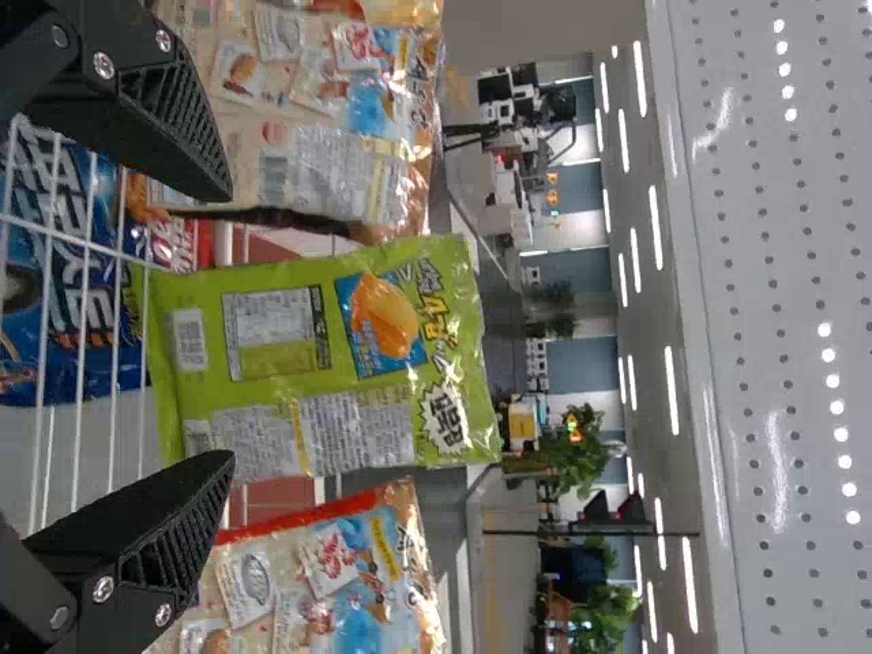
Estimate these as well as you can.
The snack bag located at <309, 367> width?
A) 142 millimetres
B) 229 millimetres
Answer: A
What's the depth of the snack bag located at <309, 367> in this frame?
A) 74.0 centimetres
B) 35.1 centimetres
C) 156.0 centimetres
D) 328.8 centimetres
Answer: B
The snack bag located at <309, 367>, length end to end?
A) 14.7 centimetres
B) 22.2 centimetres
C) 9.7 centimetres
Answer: B
